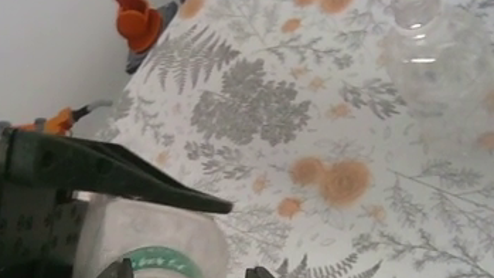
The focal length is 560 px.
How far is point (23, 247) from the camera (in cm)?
25.0
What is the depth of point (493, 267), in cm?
40.0
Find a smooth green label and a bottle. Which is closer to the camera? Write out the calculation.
Smooth green label: at (152, 256), depth ≈ 18.8 cm
Bottle: at (438, 50), depth ≈ 35.1 cm
Comparison: 18.8 < 35.1
Answer: smooth green label
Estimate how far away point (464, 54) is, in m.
0.355
